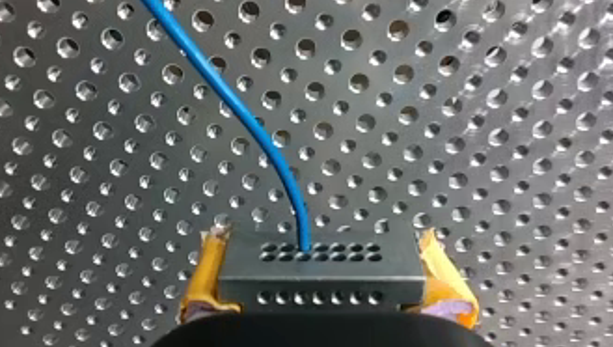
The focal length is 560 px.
Question: how far is it the dark connector at [323, 267] to the spot at [585, 265]
Measure in cm. Roughly is fine. Number only.
Answer: 25

Question: how far is it the spot at [356, 125] to the spot at [36, 228]
Measure in cm. Roughly is fine. Number only.
Answer: 17

Question: how far is it the spot at [215, 299] to the spot at [312, 265]
Measure in cm. Roughly is fine. Number only.
Answer: 2

Question: how far is it the spot at [397, 269] to the spot at [531, 116]
Measure in cm. Roughly is fine. Number only.
Answer: 18

Question: What is the distance between the camera and the spot at [356, 125]? Measure in cm. Roughly is fine. Number only.
Answer: 26

Question: please estimate depth for the spot at [531, 116]
Measure in cm. Roughly is fine. Number only.
Answer: 26

